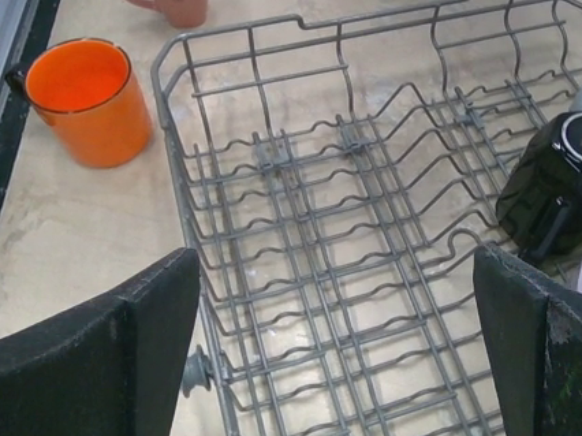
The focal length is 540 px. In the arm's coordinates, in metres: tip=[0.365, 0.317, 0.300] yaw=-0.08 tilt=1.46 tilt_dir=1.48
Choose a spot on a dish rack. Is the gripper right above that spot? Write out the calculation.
Dish rack: pixel (344, 151)
Spot straight below the gripper: (328, 426)
Gap right in the picture ≈ 0.014 m
Gap up in the picture ≈ 0.245 m
Picture right, in the arm's axes = (cos(yaw), sin(yaw)) = (cos(-0.08), sin(-0.08)) = (0.997, -0.080)
Picture up, in the arm's axes = (-sin(yaw), cos(yaw)) = (0.080, 0.997)
Move = gap right · picture right + gap up · picture up = 0.014 · (0.997, -0.080) + 0.245 · (0.080, 0.997) = (0.034, 0.243) m
New position = tip + move = (0.365, 0.317) + (0.034, 0.243) = (0.399, 0.560) m
Length of the move = √(0.034² + 0.243²) = 0.245 m
Lined up (within 0.02 m)? 0.245 ≥ 0.02, so no
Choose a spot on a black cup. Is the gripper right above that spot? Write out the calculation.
Black cup: pixel (571, 167)
Spot straight below the gripper: (328, 426)
Gap right in the picture ≈ 0.170 m
Gap up in the picture ≈ 0.152 m
Picture right, in the arm's axes = (cos(yaw), sin(yaw)) = (cos(-0.08), sin(-0.08)) = (0.997, -0.080)
Picture up, in the arm's axes = (-sin(yaw), cos(yaw)) = (0.080, 0.997)
Move = gap right · picture right + gap up · picture up = 0.170 · (0.997, -0.080) + 0.152 · (0.080, 0.997) = (0.182, 0.138) m
New position = tip + move = (0.365, 0.317) + (0.182, 0.138) = (0.547, 0.455) m
Length of the move = √(0.182² + 0.138²) = 0.228 m
Lined up (within 0.02 m)? 0.228 ≥ 0.02, so no
